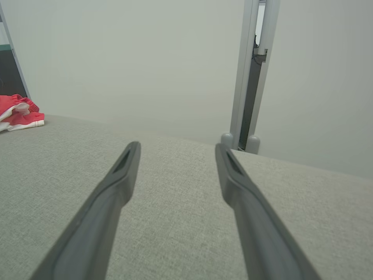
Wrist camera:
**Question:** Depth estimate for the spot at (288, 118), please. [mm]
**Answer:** 559 millimeters

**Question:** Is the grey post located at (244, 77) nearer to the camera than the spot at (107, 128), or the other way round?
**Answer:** the spot at (107, 128)

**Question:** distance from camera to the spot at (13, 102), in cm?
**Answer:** 39.2 centimeters

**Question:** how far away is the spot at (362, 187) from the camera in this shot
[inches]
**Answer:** 9.2 inches

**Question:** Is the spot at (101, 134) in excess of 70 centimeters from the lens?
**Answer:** no

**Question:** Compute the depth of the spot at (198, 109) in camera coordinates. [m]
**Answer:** 0.642 meters

